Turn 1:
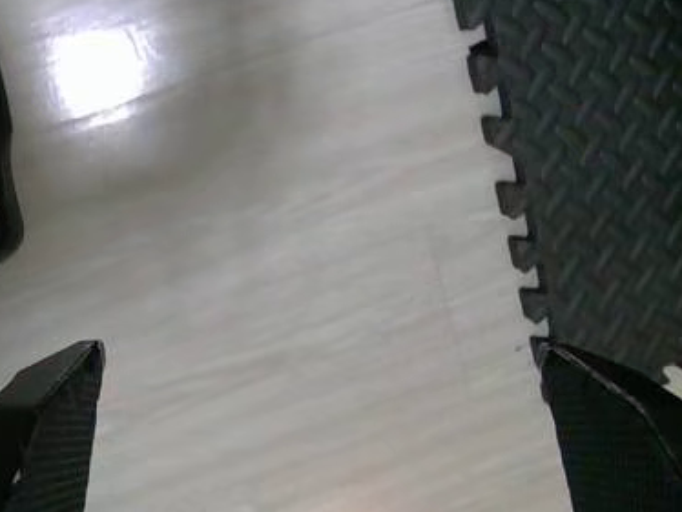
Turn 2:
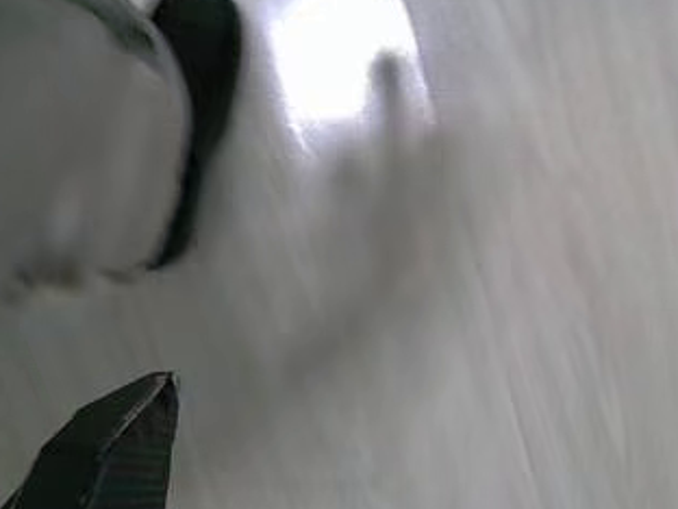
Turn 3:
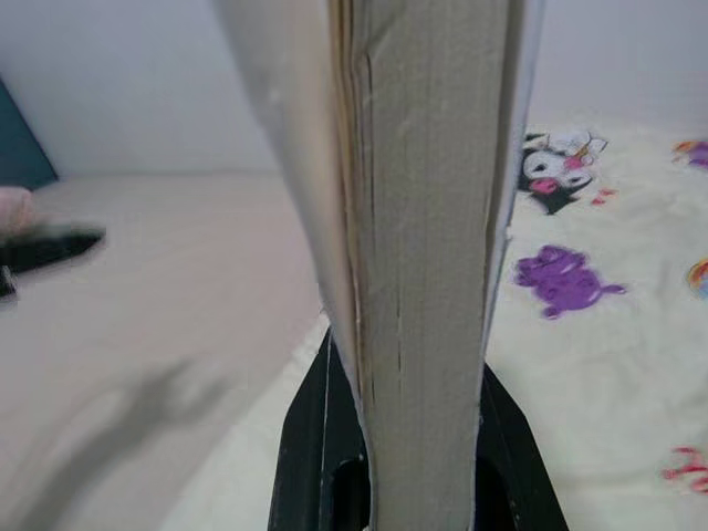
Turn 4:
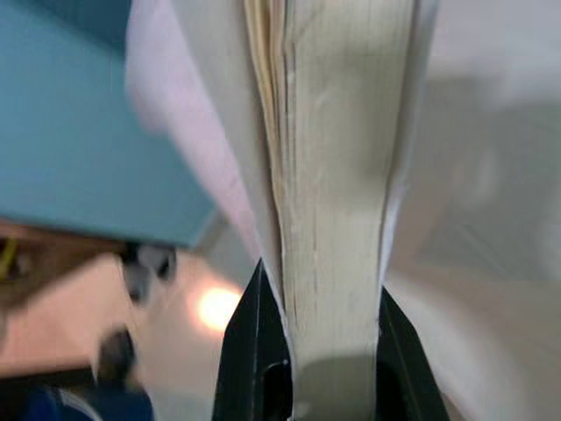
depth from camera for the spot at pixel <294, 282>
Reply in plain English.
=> The depth is 6.5cm.
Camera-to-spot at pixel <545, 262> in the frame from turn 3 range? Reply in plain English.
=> Approximately 55.3cm.
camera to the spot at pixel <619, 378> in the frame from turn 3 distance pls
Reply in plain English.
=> Somewhere near 39.3cm.
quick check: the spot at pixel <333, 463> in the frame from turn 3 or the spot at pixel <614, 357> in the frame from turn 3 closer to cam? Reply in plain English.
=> The spot at pixel <333, 463> in the frame from turn 3 is closer.
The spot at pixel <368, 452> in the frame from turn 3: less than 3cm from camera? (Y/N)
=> N.
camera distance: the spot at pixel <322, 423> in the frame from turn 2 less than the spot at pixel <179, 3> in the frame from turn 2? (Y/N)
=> N.
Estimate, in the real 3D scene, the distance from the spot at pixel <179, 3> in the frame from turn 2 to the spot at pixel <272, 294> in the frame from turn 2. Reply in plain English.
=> It comes to 21.0cm.
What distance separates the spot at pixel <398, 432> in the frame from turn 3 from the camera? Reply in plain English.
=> Depth: 6.5cm.
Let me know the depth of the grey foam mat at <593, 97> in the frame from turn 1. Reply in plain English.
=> About 64.9cm.
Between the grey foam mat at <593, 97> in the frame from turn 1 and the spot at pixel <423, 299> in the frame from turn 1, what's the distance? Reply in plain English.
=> Just about 22.2cm.
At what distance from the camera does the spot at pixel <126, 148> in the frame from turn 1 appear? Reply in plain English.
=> Looks like 58.2cm.
